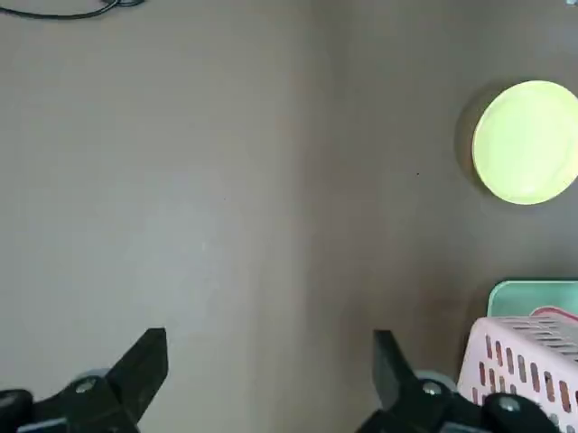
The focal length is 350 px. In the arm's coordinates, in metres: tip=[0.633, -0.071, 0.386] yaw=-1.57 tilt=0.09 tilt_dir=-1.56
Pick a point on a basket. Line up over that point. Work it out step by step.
Basket: pixel (525, 355)
Going straight down, the gripper lands at: (267, 222)
Offset right in the image ≈ 0.290 m
Offset up in the image ≈ -0.132 m
Image right, in the arm's axes = (cos(yaw), sin(yaw)) = (cos(-1.57), sin(-1.57)) = (0.001, -1.000)
Image up, in the arm's axes = (-sin(yaw), cos(yaw)) = (1.000, 0.001)
Move = offset right * image right + offset up * image up = 0.290 * (0.001, -1.000) + (-0.132) * (1.000, 0.001) = (-0.132, -0.290) m
Goal = tip + move = (0.633, -0.071) + (-0.132, -0.290) = (0.501, -0.361) m
Length of the move = sqrt((-0.132)^2 + (-0.290)^2) = 0.319 m
Already lined up (within 0.02 m)? 0.319 >= 0.02, so no
